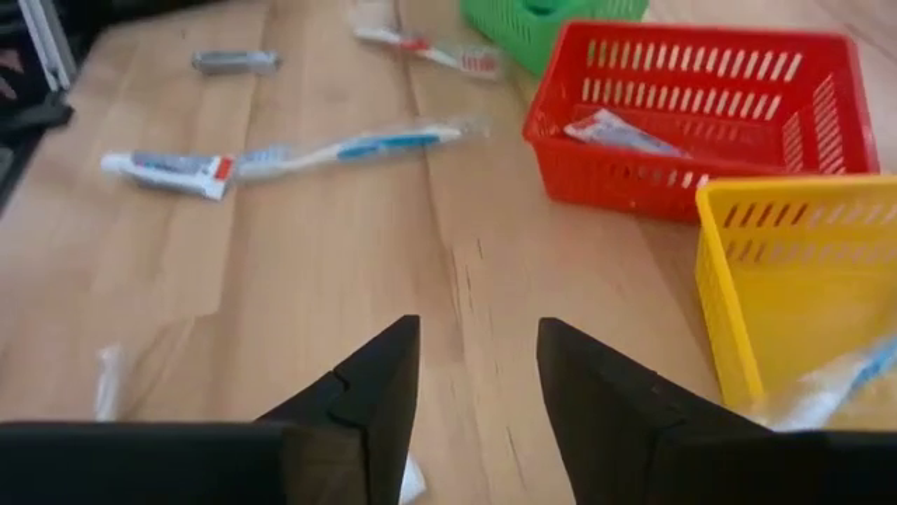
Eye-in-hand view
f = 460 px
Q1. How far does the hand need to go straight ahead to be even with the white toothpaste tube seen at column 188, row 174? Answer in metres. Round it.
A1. 0.23

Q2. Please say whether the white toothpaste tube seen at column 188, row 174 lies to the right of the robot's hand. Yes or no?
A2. no

